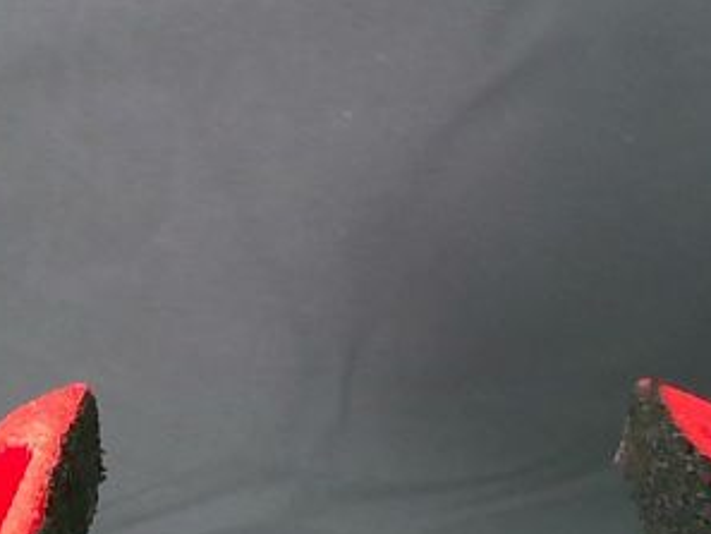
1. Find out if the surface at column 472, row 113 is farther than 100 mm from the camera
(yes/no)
yes
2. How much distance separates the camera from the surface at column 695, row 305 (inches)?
8.5 in
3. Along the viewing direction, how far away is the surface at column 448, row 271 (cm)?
22.0 cm
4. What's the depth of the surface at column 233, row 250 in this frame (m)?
0.224 m
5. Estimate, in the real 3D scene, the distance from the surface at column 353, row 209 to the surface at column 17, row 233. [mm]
85 mm
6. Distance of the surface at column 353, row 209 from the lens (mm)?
218 mm
